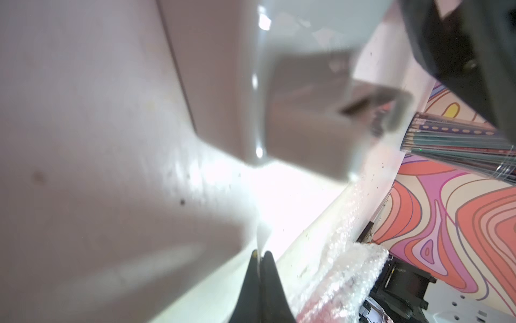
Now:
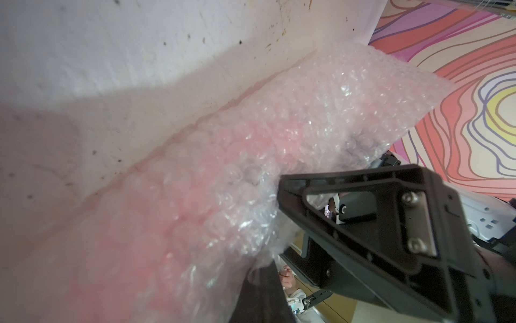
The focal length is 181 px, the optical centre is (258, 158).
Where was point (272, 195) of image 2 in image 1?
out of view
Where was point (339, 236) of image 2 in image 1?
moved
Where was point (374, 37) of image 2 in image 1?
[405, 159]
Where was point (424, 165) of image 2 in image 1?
[498, 293]
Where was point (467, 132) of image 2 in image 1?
out of view
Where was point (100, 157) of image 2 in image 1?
out of view
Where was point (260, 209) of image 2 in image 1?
out of view
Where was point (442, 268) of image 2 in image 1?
out of view
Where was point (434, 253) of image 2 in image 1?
out of view
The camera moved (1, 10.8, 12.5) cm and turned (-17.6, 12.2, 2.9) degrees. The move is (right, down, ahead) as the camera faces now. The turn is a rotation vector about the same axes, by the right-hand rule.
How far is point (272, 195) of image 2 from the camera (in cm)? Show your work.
In image 1: out of view, so can't triangulate
Depth ≈ 9.1 cm
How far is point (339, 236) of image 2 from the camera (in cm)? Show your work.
In image 1: it moved, so can't triangulate
Depth ≈ 8.7 cm
